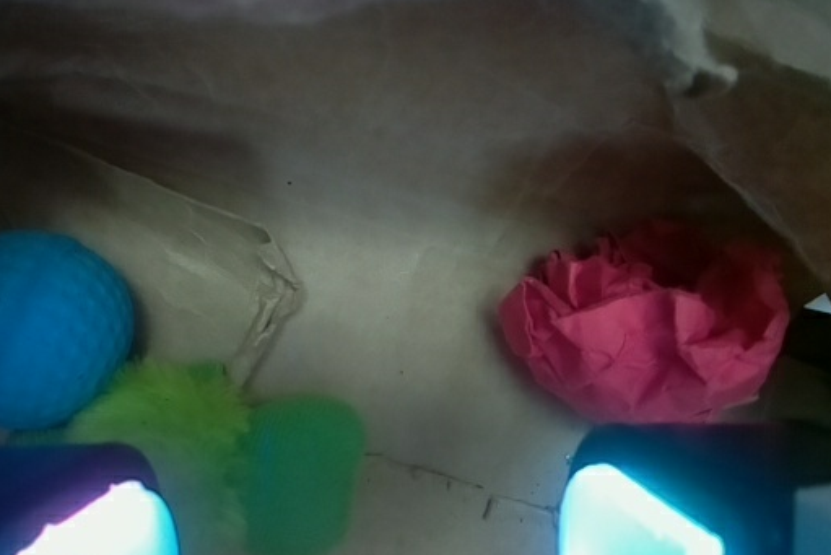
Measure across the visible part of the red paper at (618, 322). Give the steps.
Actual size ≈ 5.8 cm
Endpoints: (498, 322), (789, 322)
Size in the image = 789 - 498 = 291 px
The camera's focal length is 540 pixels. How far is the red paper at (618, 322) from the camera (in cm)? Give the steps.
Distance = focal length · actual size / size in the image = 540 · 5.8 / 291 = 10.8 cm
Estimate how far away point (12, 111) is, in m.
0.121
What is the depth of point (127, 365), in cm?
11.0
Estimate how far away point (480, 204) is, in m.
0.138
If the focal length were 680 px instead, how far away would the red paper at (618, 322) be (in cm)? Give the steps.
Distance = focal length · actual size / size in the image = 680 · 5.8 / 291 = 13.6 cm
